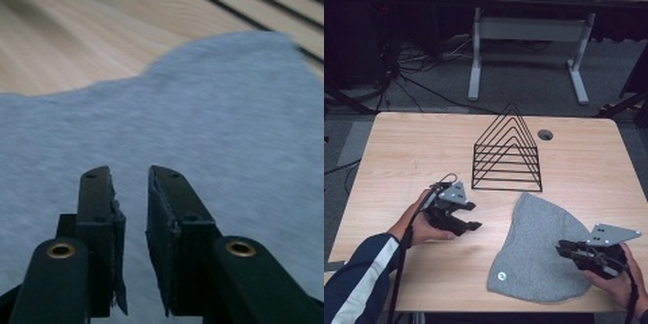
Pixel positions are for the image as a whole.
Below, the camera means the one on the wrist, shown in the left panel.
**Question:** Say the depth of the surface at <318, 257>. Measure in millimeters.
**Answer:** I'd say 163 mm.

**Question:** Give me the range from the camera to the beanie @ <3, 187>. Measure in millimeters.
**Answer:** It's about 162 mm away.

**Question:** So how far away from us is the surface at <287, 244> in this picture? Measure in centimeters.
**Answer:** Roughly 16.4 cm.

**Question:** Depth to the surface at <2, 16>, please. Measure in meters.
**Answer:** It's roughly 0.252 m from the lens.

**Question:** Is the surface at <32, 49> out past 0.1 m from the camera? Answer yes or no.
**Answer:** Yes

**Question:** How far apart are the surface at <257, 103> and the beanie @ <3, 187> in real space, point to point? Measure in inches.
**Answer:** That's roughly 6.0 in.

